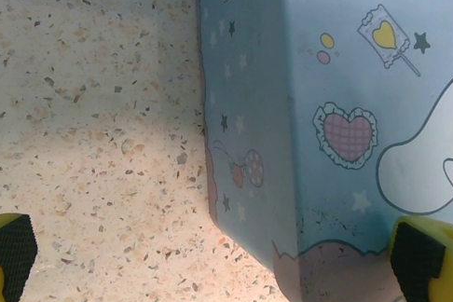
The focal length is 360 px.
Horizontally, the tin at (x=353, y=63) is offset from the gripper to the right.
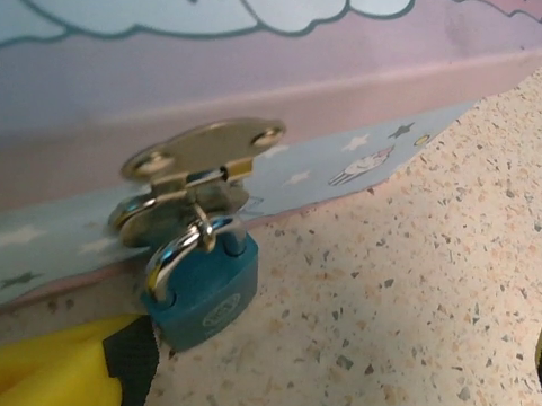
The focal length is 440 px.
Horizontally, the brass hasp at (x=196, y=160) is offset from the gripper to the left.
